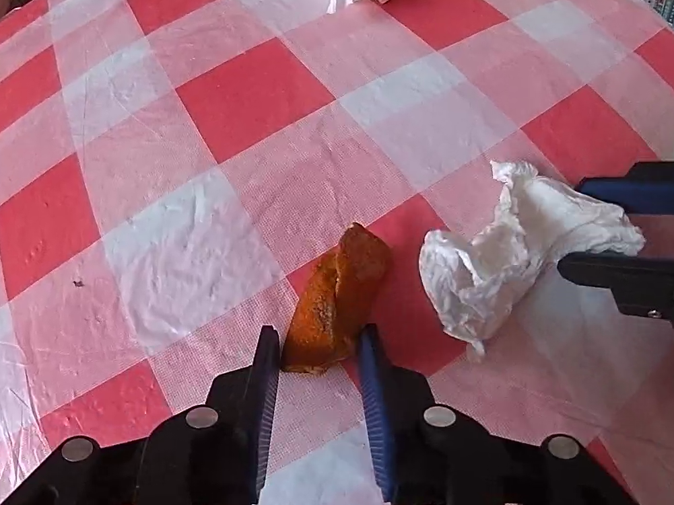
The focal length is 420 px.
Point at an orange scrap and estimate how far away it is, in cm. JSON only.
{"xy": [339, 296], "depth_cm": 11.9}
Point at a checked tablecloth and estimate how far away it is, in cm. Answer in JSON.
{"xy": [250, 93], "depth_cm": 17.6}
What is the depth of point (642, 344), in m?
0.114
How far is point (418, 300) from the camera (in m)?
0.133
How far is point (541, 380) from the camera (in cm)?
11.6
